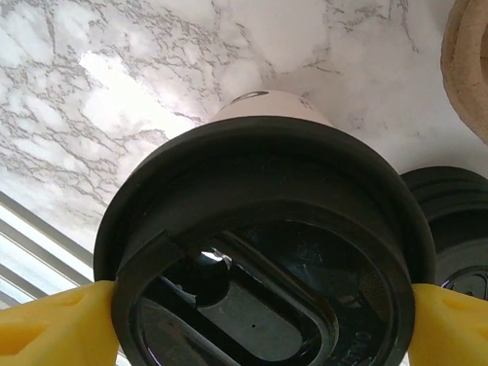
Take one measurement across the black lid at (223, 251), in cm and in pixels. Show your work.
Physical size ≈ 8.3 cm
Edges: (95, 251), (431, 251)
Apparent size = 431 - 95 = 336 px
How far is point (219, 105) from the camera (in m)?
0.20
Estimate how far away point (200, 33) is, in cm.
18.3
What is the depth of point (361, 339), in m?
0.09
